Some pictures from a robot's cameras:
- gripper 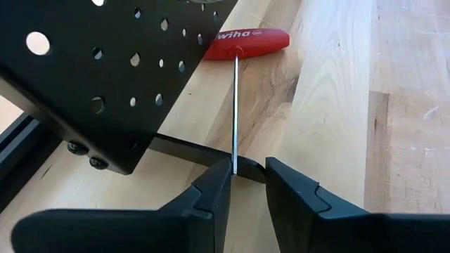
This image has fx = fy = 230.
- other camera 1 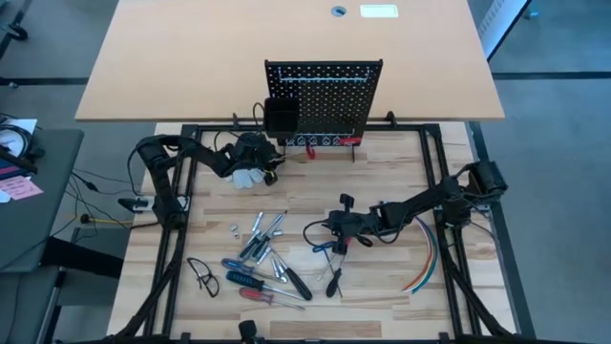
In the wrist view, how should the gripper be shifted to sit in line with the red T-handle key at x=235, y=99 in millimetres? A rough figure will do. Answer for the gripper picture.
Left 4 millimetres, then up 20 millimetres.
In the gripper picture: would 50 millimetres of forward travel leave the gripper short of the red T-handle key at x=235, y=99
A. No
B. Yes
B
